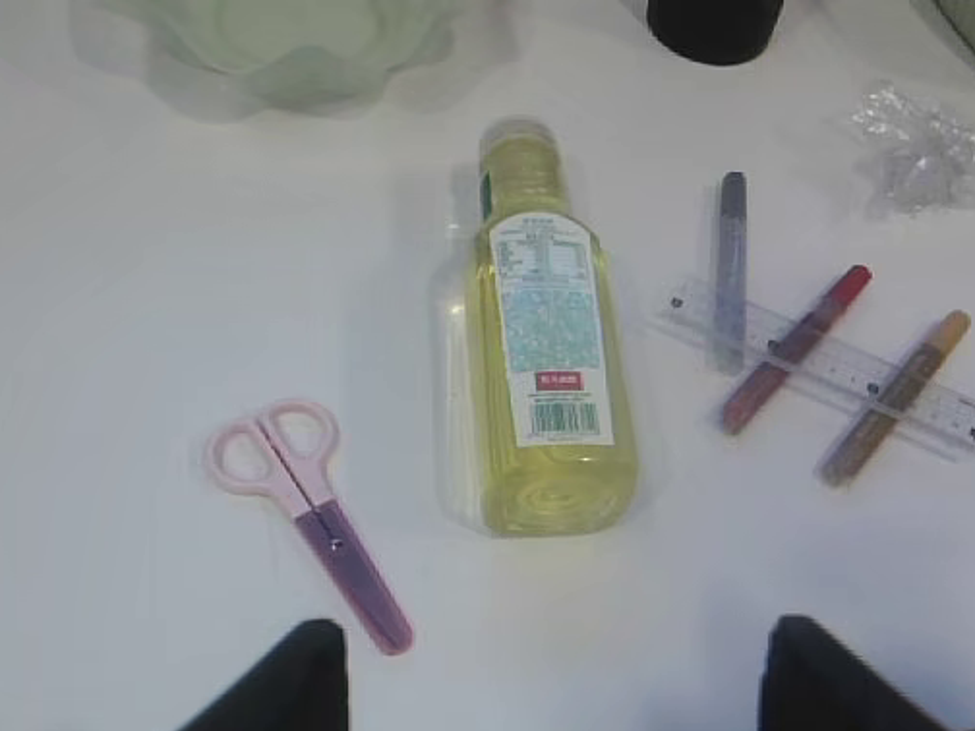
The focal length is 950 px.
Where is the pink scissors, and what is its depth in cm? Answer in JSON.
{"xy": [295, 482], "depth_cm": 39.8}
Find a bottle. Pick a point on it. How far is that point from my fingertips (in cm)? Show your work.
Where the fingertips would meet: at (557, 683), depth ≈ 12.0 cm
Bottle: at (558, 445), depth ≈ 35.3 cm
Forward = object depth − fingertip depth = 35.3 − 12.0 = 23.3 cm
Right of the fingertips ≈ 0.5 cm
Down from the fingertips ≈ -2.7 cm
Distance = √(forward² + right² + down²) = √(23.3² + 0.5² + (-2.7)²) = 23.5 cm
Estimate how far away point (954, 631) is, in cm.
40.3
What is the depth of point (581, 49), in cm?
57.4
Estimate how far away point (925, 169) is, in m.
0.54
